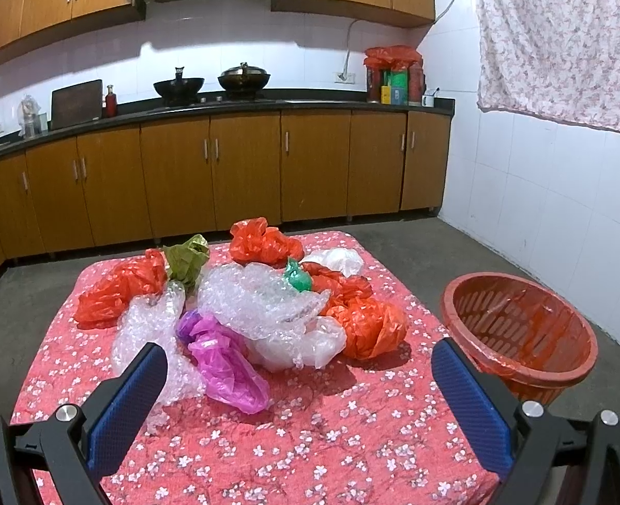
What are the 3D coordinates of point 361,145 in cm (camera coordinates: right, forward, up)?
(30.6, 180.1, 63.0)

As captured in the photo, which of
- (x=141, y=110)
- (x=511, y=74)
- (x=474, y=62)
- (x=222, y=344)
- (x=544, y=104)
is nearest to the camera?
(x=222, y=344)

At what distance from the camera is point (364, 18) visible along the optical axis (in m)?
1.895

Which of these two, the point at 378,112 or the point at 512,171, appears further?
the point at 378,112

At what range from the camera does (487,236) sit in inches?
69.09

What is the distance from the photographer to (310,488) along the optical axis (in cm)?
20.1

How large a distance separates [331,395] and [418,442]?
0.098m

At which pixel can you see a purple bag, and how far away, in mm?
(224, 366), 272 mm

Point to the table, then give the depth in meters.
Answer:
[301, 475], 0.213 meters

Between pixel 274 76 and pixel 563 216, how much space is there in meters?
1.982

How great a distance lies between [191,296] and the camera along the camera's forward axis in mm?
388

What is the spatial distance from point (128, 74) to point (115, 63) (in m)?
0.141

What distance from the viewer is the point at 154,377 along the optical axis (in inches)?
3.73

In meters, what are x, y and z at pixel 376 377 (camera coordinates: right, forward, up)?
(0.071, 0.314, -0.131)

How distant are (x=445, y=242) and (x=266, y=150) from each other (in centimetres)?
119.2

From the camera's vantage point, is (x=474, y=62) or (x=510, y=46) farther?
(x=474, y=62)

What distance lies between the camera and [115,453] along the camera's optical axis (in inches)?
2.45

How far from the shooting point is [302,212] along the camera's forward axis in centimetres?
188.8

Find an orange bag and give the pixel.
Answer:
(115,291)

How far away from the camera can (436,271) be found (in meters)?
1.528
